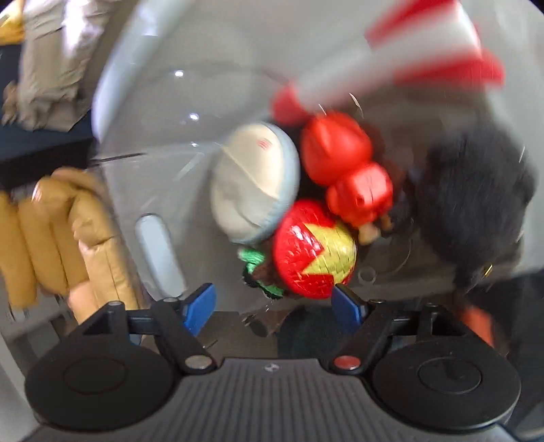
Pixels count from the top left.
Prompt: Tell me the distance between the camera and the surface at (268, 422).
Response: 3.8 centimeters

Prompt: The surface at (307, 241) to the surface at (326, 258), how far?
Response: 2.2 centimeters

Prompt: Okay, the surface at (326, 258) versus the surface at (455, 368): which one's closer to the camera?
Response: the surface at (455, 368)

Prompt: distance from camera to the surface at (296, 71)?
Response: 24.1 centimeters

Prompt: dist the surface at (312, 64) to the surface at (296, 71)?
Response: 2.1 centimeters

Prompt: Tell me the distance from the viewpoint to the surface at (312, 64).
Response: 22.8 centimeters

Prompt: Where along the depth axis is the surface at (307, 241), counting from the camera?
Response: 20.2 centimeters

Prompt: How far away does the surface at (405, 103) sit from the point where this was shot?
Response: 18.5 centimeters

